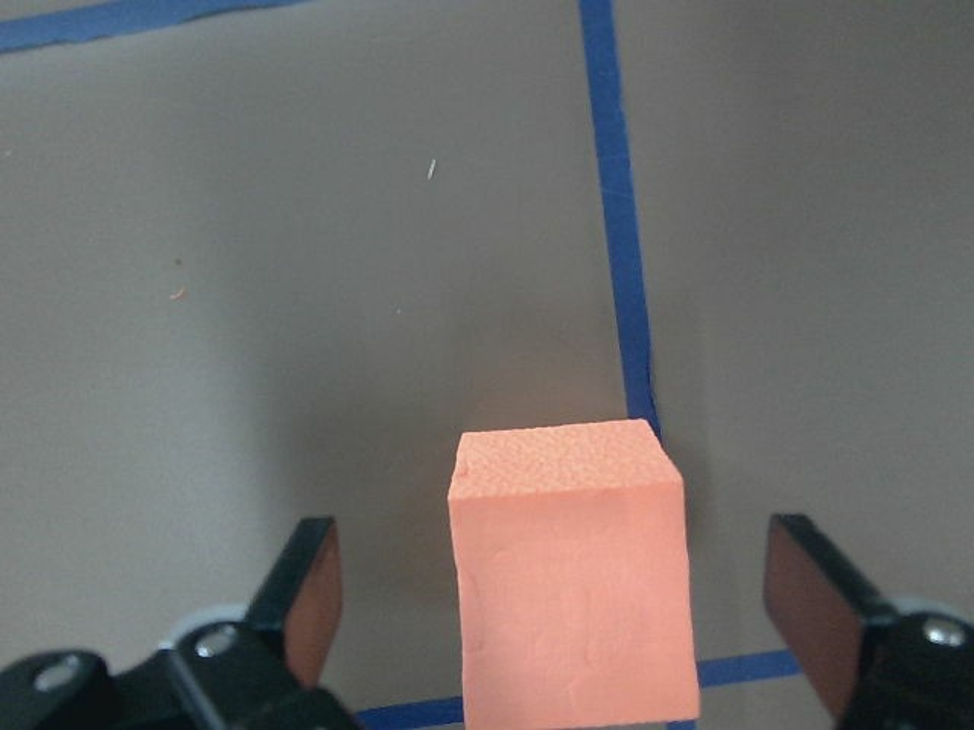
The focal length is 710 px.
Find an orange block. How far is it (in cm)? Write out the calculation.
Pixel: (566, 513)
Opposite edges: (458, 584), (687, 567)
Apparent size = √((687 − 458)² + (584 − 567)²) = 230 px
Actual size ≈ 5.3 cm
Distance from the camera = focal length × actual size / apparent size = 710 × 5.3 / 230 = 16.4 cm
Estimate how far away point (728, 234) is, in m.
0.220
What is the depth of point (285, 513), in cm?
22.9
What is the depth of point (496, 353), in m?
0.223
